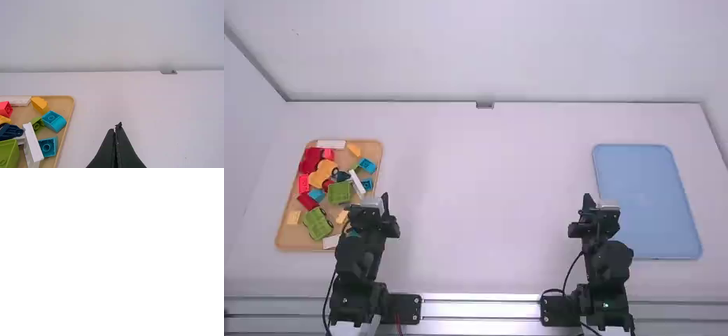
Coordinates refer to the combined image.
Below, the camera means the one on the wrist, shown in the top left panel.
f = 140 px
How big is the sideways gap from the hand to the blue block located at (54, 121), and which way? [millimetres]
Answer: left 138 mm
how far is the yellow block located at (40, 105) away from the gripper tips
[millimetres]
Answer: 308 mm
